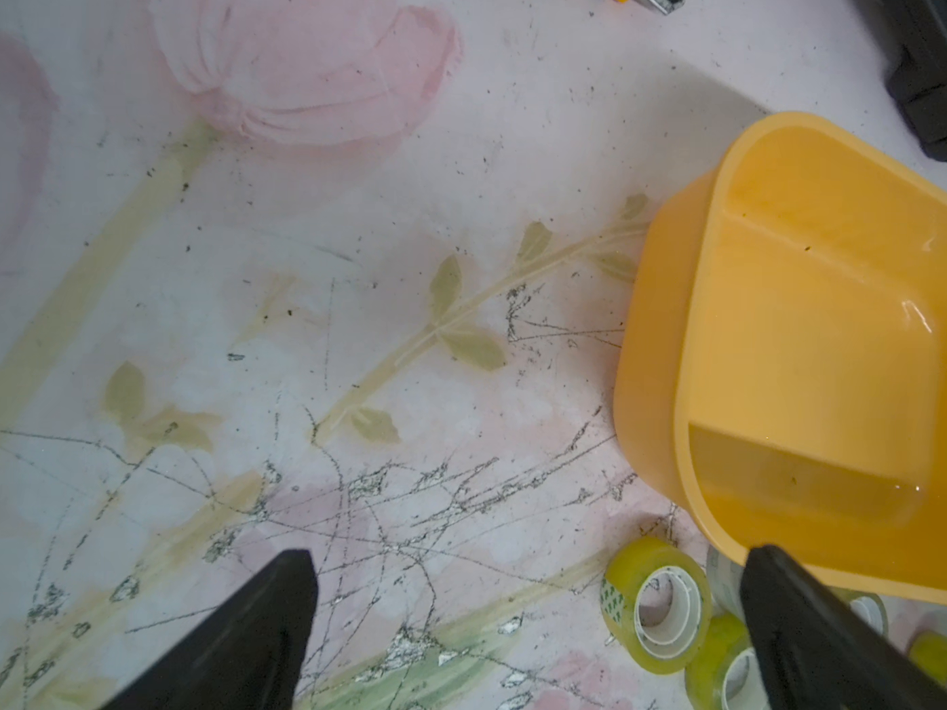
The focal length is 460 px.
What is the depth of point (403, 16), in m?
0.193
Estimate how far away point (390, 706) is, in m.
0.174
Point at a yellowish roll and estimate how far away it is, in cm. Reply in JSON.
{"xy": [648, 565], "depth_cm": 19.8}
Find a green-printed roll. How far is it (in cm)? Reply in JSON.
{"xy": [725, 686], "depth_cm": 20.5}
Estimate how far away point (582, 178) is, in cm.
21.6
